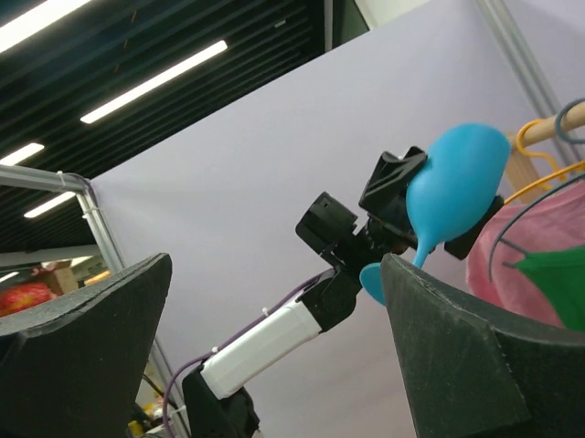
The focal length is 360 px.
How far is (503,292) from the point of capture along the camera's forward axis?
603 mm

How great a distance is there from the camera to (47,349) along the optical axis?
7.5 cm

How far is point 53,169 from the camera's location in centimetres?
298.1

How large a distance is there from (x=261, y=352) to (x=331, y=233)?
0.187 m

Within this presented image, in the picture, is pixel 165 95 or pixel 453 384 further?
pixel 165 95

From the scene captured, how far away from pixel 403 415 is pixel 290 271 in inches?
16.11

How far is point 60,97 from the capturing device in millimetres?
2240

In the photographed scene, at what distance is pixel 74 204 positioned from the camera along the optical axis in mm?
3781

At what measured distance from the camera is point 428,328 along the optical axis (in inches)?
3.98

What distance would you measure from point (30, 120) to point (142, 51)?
88.9cm

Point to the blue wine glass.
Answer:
(457,187)

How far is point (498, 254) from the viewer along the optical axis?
54.8cm

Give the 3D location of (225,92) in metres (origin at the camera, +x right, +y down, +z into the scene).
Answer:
(-0.579, -1.115, 3.181)

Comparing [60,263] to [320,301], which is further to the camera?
[60,263]

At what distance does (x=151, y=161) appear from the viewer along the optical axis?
85.9 centimetres

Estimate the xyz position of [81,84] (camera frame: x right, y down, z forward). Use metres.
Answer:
(-1.310, -0.834, 2.215)

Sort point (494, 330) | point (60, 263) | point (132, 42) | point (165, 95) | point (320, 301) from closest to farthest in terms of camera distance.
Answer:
point (494, 330)
point (320, 301)
point (132, 42)
point (165, 95)
point (60, 263)

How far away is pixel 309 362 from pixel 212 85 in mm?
2696
